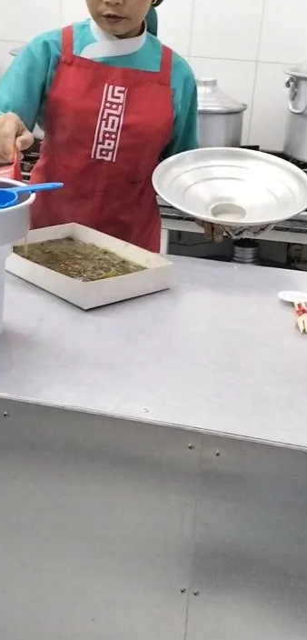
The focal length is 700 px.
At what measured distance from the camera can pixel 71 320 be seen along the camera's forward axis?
2.81 feet

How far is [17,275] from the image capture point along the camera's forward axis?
97 cm

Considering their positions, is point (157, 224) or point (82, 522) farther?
point (157, 224)

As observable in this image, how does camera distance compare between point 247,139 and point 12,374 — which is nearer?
point 12,374

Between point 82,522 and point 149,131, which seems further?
point 149,131

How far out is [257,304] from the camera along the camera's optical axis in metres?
0.96

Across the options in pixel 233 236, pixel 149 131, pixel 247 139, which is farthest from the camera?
pixel 247 139

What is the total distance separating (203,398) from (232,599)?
0.20 meters

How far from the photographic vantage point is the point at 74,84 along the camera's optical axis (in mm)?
1199

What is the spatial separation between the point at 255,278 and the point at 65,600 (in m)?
0.53

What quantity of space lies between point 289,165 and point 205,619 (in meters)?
0.69

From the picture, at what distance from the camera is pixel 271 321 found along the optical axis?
903 millimetres

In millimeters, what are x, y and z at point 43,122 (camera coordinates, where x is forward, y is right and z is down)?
(1257, -200, -358)

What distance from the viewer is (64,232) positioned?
1.07 m

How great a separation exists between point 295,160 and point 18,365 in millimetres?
1172

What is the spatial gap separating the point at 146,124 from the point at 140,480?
739 millimetres

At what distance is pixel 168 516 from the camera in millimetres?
688

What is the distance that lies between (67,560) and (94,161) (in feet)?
2.42

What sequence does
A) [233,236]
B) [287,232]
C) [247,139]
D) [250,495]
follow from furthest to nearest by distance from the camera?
[247,139] > [287,232] > [233,236] > [250,495]

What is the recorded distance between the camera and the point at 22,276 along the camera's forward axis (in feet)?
3.16

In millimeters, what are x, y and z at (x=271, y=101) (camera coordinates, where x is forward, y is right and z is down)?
(1920, 325, -603)

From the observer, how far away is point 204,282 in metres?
1.03

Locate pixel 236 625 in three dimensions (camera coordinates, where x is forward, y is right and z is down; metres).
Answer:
(0.71, 0.08, 0.31)
